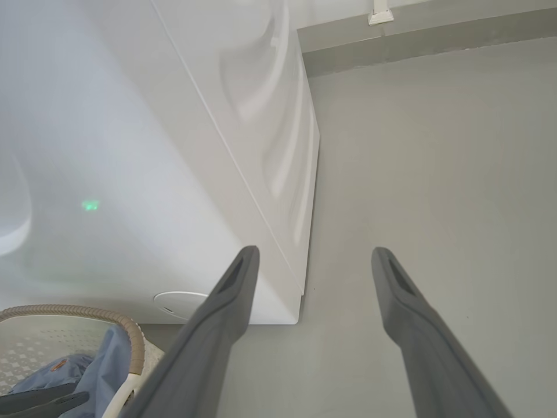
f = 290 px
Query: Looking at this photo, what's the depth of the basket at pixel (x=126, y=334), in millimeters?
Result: 303 millimeters.
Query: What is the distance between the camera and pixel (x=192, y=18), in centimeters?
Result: 20.0 centimeters.
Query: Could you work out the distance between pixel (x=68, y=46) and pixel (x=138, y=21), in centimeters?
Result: 3.6 centimeters.
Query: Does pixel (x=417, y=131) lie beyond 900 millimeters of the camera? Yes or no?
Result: No.
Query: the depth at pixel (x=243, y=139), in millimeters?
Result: 262 millimeters.
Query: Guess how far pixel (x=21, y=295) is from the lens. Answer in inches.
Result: 15.5 inches.
